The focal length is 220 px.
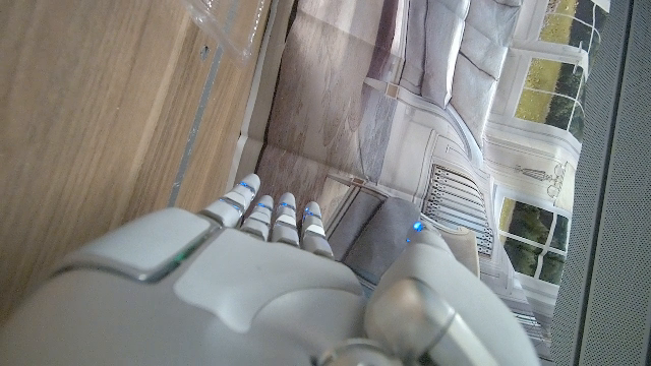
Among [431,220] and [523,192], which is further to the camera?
[523,192]

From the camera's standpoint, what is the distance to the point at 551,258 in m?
0.583

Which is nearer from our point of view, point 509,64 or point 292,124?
point 292,124

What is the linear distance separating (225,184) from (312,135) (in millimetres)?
206

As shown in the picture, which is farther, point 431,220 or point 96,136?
point 431,220

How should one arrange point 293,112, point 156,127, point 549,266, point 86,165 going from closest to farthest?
point 86,165, point 156,127, point 293,112, point 549,266

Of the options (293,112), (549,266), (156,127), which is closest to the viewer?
(156,127)

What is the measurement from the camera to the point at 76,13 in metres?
0.120

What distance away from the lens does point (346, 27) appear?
1.446 ft

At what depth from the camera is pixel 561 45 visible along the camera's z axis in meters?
0.583

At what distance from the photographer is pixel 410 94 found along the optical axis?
466 mm

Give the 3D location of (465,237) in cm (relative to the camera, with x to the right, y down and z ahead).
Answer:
(30.5, 9.6, 47.7)

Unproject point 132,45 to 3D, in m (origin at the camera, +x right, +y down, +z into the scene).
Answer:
(-0.133, -0.093, 0.159)

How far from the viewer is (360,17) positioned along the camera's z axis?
0.451 m

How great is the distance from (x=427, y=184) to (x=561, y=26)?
1.867 feet

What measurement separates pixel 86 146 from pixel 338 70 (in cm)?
39.2

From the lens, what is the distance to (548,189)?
0.579 metres

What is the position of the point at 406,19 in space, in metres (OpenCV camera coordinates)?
(0.186, -0.341, 0.492)

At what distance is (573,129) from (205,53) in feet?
2.783

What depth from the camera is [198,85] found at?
0.262 m

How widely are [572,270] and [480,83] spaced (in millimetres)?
1057

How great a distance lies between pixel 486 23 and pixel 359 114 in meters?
0.489

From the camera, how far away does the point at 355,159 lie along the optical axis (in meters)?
0.444
